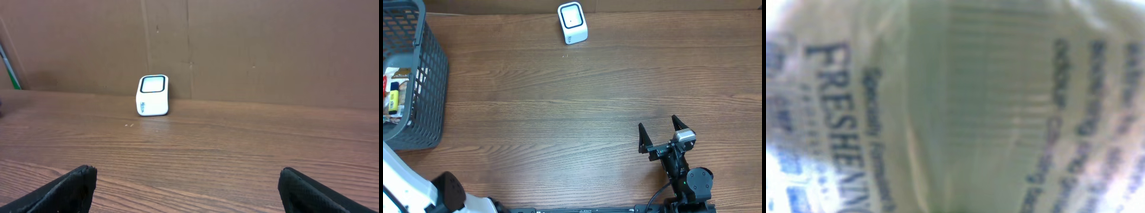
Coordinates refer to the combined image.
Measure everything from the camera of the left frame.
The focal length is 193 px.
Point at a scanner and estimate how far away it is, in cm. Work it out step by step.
Position in the image: (153, 94)
Opposite edges: (135, 95), (168, 95)
Apparent size = 168 - 135 = 33 px
True size: about 9.2 cm
Depth = focal length * true size / apparent size = 193 * 9.2 / 33 = 53.8 cm
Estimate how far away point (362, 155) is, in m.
0.367
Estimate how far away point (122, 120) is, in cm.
54.3
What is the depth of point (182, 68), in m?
0.626
